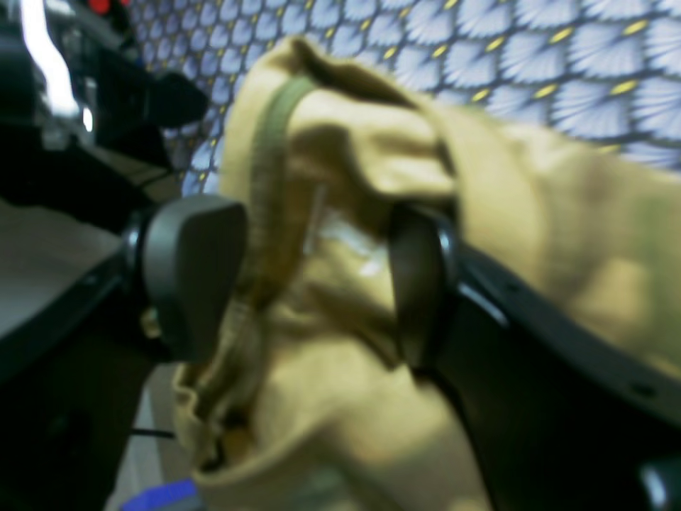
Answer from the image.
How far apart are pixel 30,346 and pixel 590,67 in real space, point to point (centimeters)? 22.1
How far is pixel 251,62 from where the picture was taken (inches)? 11.7
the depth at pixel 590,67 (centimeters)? 17.9
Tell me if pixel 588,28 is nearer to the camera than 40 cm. Yes
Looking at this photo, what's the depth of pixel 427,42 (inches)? 8.7
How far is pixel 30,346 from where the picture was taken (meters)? 0.058
